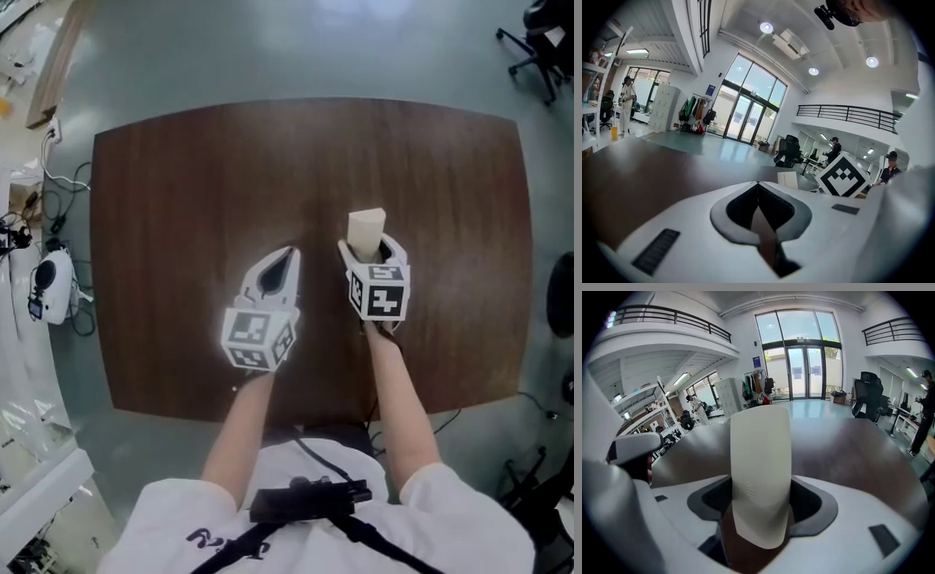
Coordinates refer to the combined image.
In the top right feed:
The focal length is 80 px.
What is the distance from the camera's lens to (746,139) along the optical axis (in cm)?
454.3

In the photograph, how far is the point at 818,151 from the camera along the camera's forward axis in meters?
6.022

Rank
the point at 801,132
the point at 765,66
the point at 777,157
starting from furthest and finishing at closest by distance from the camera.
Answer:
the point at 801,132 → the point at 765,66 → the point at 777,157

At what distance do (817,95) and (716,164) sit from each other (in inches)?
233.17

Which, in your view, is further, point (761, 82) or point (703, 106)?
point (761, 82)

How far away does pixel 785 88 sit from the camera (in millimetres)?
4669

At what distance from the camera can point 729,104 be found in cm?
362.8

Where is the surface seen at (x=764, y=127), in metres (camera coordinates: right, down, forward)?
(0.378, -0.764, 4.791)

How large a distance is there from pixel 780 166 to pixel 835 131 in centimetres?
365.8

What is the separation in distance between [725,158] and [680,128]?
2.374 meters

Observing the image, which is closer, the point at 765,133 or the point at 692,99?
the point at 692,99

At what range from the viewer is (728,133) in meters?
4.039

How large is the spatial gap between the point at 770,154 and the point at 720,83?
4.197m

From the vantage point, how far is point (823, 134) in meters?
4.588

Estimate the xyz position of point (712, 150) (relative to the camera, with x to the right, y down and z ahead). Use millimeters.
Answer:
(-1354, 289, 2331)

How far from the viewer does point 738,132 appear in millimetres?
4257

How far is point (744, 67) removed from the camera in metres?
3.368
